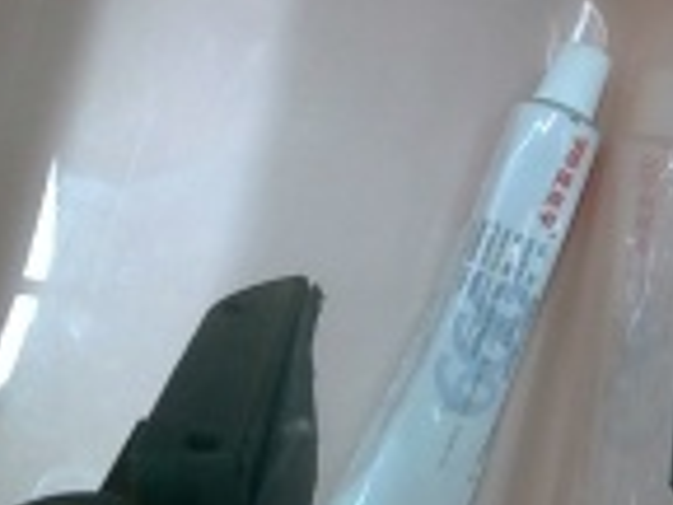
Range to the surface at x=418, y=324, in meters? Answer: 0.235 meters
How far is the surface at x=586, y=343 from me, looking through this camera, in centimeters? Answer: 23.0 centimeters
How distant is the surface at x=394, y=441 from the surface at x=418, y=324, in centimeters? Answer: 2.8 centimeters
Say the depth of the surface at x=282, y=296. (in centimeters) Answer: 9.8 centimeters
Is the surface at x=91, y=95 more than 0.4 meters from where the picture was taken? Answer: No
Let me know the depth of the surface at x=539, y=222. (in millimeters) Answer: 227 millimeters
